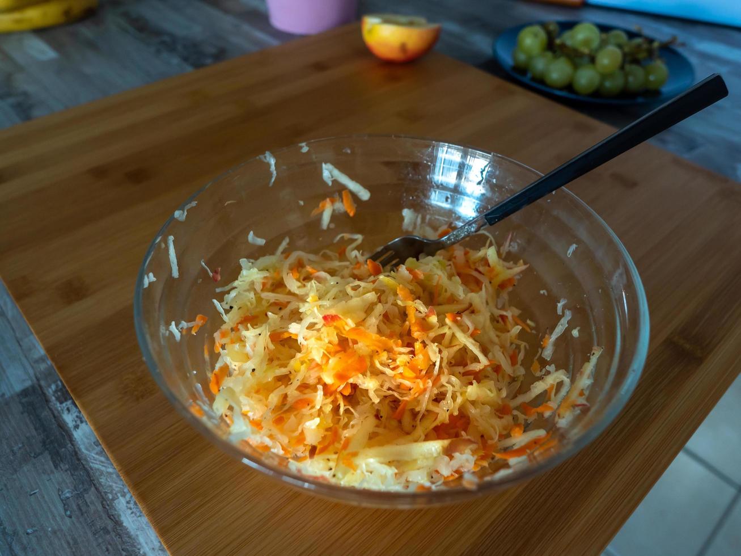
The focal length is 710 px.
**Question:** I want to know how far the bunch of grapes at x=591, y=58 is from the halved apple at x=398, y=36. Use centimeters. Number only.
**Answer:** 18.7

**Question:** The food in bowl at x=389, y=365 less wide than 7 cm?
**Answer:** no

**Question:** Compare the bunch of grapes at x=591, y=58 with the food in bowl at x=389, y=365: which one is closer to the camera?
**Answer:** food in bowl

